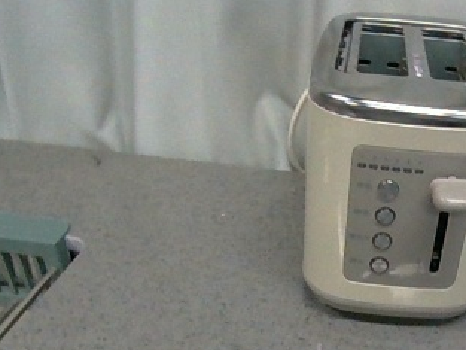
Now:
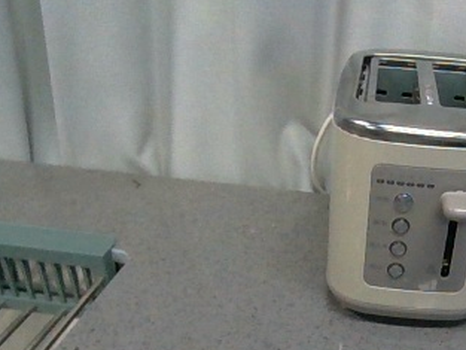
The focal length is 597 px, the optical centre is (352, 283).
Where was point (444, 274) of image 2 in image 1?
[433, 269]
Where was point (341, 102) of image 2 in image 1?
[318, 73]
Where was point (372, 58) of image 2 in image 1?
[355, 23]
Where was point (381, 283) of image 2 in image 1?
[363, 279]
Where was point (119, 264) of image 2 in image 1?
[74, 252]
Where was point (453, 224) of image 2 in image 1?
[444, 215]
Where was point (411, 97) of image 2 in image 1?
[398, 68]
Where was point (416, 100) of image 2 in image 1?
[403, 71]
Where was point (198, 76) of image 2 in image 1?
[162, 42]
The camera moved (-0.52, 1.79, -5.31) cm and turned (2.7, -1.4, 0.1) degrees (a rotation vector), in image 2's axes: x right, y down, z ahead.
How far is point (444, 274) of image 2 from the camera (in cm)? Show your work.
In image 1: (433, 269)
Lens distortion: small
Corrected for the turn = (433, 269) rotated by (-2.7, 1.4, -0.1) degrees = (448, 297)
Shift in y = 297 - 274 = 23 px
Pixels from centre = 297 - 283 = 14 px
Depth = (focal length * move down - pixels from centre * move ahead) / shift = (597 * 1.79 - 14 * (-5.31)) / 23 = (1068.63 - (-74.34)) / 23 = 1142.97 / 23 = 49.7 cm
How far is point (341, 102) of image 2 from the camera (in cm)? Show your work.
In image 1: (318, 73)
Lens distortion: small
Corrected for the turn = (318, 73) rotated by (-2.7, 1.4, -0.1) degrees = (333, 104)
Shift in x = 333 - 341 = -8 px, too small to triangulate
Estimated depth ≈ 46.9 cm
